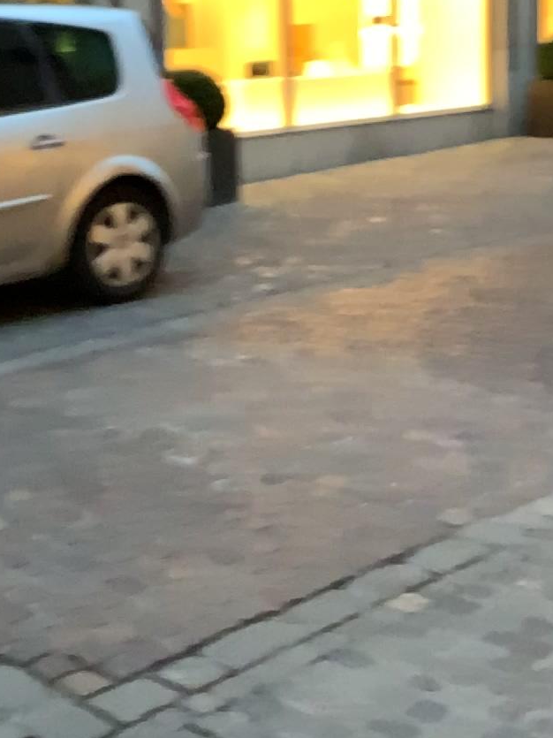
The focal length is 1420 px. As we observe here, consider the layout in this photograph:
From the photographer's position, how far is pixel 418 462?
455 cm

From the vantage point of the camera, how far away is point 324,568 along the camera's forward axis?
3.76 meters

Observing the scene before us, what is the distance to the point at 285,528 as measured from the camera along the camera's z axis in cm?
403

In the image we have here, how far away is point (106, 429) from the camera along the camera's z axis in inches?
192

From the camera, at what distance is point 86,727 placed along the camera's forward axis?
9.63 feet

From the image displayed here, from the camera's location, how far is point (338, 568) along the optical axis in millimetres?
3757
